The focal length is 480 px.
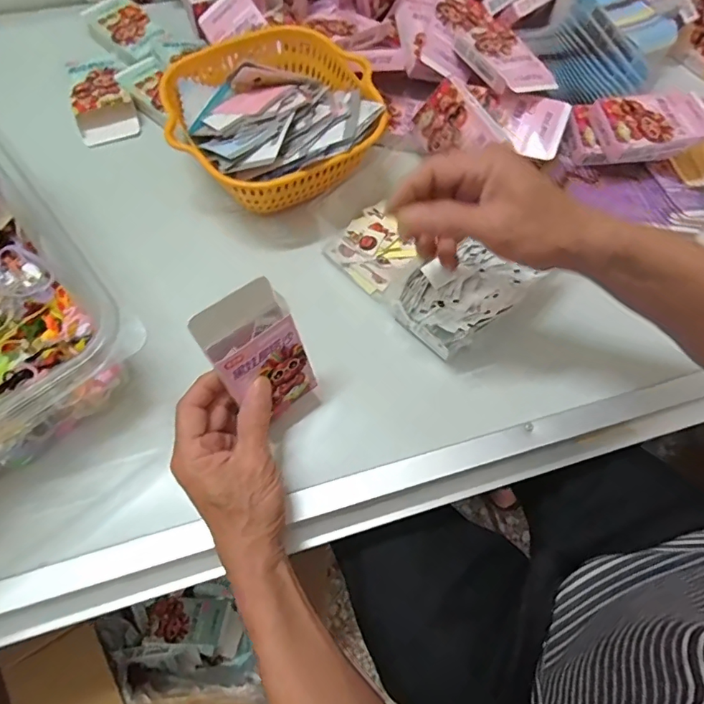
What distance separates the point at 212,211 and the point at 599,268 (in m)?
0.386

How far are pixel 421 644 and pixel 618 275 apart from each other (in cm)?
38.5

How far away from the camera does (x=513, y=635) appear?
17.88 inches

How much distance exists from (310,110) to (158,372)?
0.304 meters

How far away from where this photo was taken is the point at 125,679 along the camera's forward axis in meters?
0.679

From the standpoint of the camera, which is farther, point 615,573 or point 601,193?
point 601,193

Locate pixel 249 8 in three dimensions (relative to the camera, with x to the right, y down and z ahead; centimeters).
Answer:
(-11.9, -39.8, 55.5)

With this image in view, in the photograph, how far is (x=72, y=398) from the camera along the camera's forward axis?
36.8cm

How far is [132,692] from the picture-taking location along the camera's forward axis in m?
0.667

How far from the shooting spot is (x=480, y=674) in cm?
44.6

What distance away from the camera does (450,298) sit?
0.437 m

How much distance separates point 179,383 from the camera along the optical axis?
1.510ft

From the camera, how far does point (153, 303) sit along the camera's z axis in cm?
47.4

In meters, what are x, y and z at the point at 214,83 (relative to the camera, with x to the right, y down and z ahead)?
(-0.154, -0.301, 0.536)

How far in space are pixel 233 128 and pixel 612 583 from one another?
1.709 feet

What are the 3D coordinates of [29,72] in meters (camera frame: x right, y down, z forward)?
(-0.416, -0.362, 0.617)

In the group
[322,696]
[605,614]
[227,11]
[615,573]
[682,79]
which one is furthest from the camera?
[682,79]

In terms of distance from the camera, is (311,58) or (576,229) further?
(311,58)

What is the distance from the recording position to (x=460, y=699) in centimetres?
44.2

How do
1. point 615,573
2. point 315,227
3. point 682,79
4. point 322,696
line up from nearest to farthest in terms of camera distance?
1. point 322,696
2. point 615,573
3. point 315,227
4. point 682,79

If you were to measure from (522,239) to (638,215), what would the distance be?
0.959 ft

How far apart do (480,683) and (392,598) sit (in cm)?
10.6
